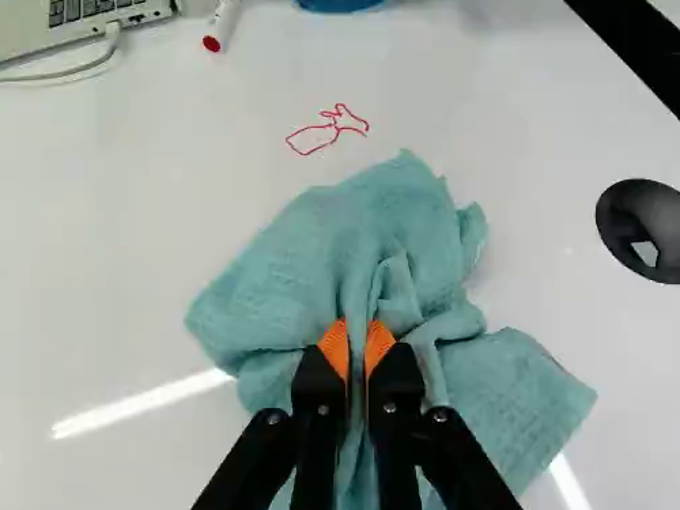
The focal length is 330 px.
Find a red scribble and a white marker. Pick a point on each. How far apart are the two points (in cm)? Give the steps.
Red scribble: at (310, 138), depth ≈ 27.8 cm
White marker: at (223, 21), depth ≈ 31.6 cm
Gap across the image ≈ 16.3 cm
Depth gap = 31.6 - 27.8 = 3.8 cm
Total distance = √(gap across the image² + depth gap²) = √(16.3² + 3.8²) = 16.7 cm
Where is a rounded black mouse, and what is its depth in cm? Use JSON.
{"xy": [652, 226], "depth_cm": 24.3}
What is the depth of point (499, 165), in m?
0.267
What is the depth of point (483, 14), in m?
0.337
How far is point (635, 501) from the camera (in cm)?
18.1
